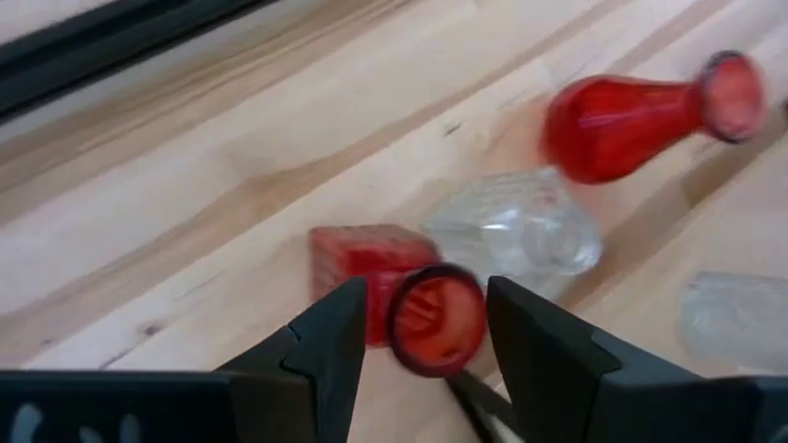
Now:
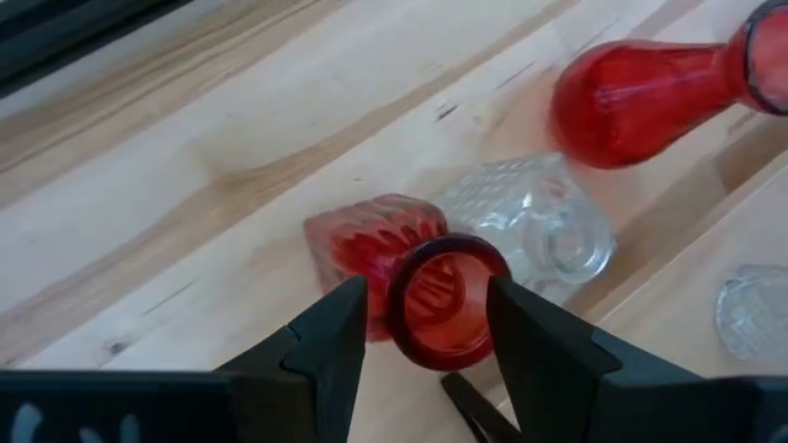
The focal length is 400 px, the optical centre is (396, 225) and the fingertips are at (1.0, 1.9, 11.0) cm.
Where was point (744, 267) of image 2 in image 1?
[703, 274]
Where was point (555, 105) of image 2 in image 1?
[547, 126]
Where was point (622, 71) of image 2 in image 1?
[603, 101]
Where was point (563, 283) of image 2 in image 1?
[558, 276]
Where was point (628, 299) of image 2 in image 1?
[608, 297]
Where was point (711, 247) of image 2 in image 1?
[677, 255]
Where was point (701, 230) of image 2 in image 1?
[668, 240]
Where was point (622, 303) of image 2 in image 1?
[603, 300]
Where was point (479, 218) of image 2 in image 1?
[482, 221]
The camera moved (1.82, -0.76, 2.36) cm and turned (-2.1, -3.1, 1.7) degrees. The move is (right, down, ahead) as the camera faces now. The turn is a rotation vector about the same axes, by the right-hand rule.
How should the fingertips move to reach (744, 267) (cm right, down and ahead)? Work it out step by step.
In image 1: (703, 274)
Lens distortion: small
Without the rotation = (703, 274) rotated by (2.1, 3.1, -1.7) degrees = (739, 251)
Shift in y = 251 − 267 = -16 px
Pixels from centre = 251 − 225 = 26 px
Depth = (focal length × move down − pixels from centre × move ahead) / shift = (400 × (-0.76) − 26 × 2.36) / (-16) = (-304 − 61.36) / (-16) = -365.36 / (-16) = 22.8 cm
Right of the camera ≈ 20.1 cm
Down from the camera ≈ 2.5 cm
From the fingertips = (right, down, depth) − fingertips = (20.1, 2.5, 22.8) − (1.0, 1.9, 11.0) = (19.1, 0.6, 11.8) cm
Between the fingers? no
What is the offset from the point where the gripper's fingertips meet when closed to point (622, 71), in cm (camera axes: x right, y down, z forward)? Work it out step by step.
In image 1: (603, 101)
Lens distortion: small
Without the rotation = (603, 101) rotated by (2.1, 3.1, -1.7) degrees = (630, 74)
Shift in x = 630 − 622 = 8 px, too small to triangulate
Estimated depth ≈ 19.0 cm
Right of the camera ≈ 10.9 cm
Down from the camera ≈ -7.4 cm
From the fingertips = (right, down, depth) − fingertips = (10.9, -7.4, 19.0) − (1.0, 1.9, 11.0) = (9.9, -9.3, 8.0) cm
Between the fingers? no
